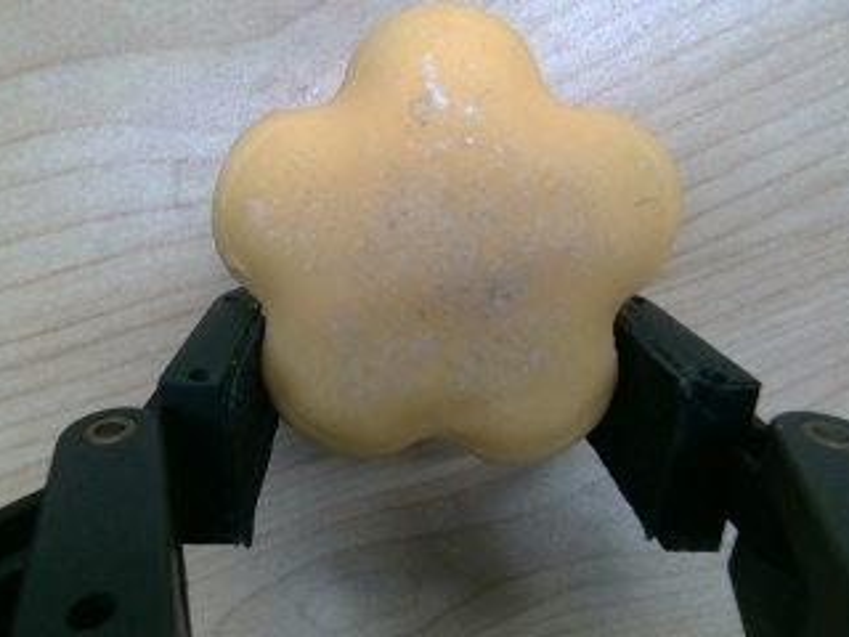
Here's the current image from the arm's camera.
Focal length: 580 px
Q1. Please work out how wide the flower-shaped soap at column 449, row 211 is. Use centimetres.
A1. 5.9 cm

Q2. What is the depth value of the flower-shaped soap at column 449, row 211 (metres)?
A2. 0.072 m

